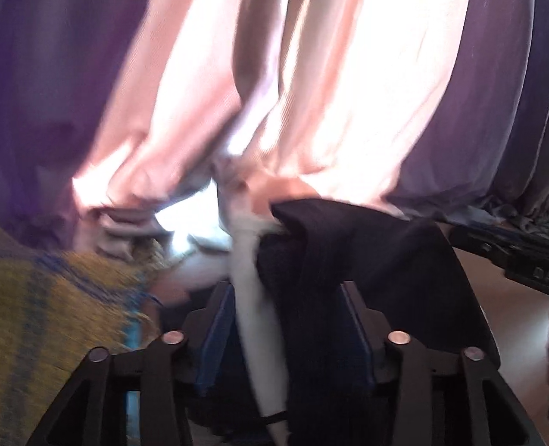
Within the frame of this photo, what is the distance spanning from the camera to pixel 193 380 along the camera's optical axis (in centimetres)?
6.3

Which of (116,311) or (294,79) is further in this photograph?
(116,311)

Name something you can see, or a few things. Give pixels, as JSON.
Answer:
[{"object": "pants", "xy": [332, 315]}]

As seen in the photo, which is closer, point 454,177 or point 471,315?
point 471,315

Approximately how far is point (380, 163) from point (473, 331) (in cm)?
28.8

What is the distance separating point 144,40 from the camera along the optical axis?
19.5 centimetres

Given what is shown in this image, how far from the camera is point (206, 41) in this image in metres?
0.239

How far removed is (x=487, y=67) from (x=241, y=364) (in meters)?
0.535

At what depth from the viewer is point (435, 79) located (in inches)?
9.74

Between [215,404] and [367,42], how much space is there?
15.43 inches

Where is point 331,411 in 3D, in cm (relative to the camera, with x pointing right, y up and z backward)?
(2.7, -9.3, -10.4)

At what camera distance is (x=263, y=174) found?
1.037 feet

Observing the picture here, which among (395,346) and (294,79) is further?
(294,79)

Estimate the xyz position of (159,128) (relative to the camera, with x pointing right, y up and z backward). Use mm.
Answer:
(-152, 123, -307)

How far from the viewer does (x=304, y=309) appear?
5.36 inches

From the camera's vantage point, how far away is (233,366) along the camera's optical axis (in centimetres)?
15.2

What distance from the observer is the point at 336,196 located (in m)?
0.425

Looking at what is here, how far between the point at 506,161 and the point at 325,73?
22.10 inches
